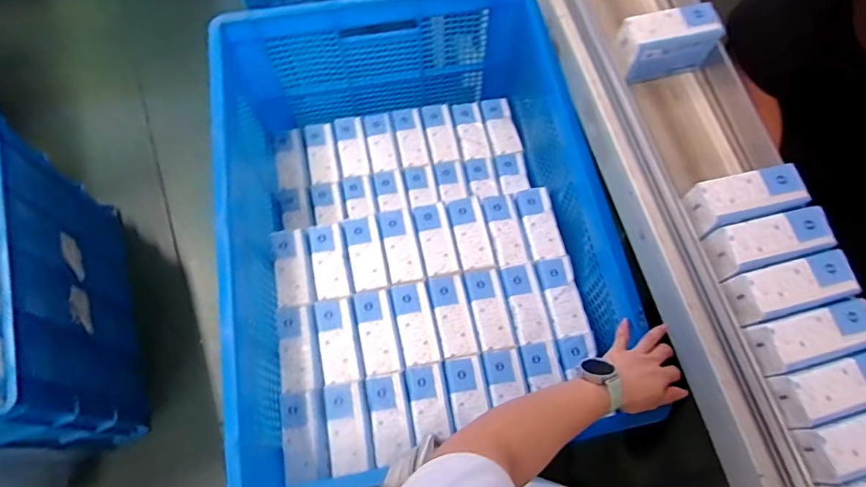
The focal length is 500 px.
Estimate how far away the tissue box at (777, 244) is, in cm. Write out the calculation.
Opposite edges: (708, 257), (828, 222)
Physical size ≈ 16.7 cm
Size in pixels = √((828 − 708)² + (257 − 222)²) = 125 px
Distance = focal length × physical size ÷ size in pixels = 500 × 16.7 ÷ 125 = 66.8 cm
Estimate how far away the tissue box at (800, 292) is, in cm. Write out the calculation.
Opposite edges: (729, 304), (852, 269)
Physical size ≈ 16.4 cm
Size in pixels = √((852 − 729)² + (304 − 269)²) = 128 px
Distance = focal length × physical size ÷ size in pixels = 500 × 16.4 ÷ 128 = 64.1 cm
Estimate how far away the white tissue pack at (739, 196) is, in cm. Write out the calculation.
Opposite edges: (688, 213), (801, 178)
Physical size ≈ 16.0 cm
Size in pixels = √((801 − 688)² + (213 − 178)²) = 118 px
Distance = focal length × physical size ÷ size in pixels = 500 × 16.0 ÷ 118 = 67.8 cm
